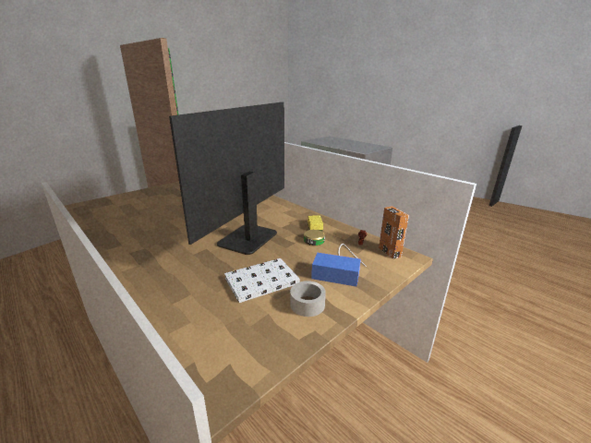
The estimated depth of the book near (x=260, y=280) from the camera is 99 centimeters.
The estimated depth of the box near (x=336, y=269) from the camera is 99 centimeters.
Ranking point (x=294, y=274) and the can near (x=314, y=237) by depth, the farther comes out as the can near (x=314, y=237).
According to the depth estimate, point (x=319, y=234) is 124 centimeters from the camera.
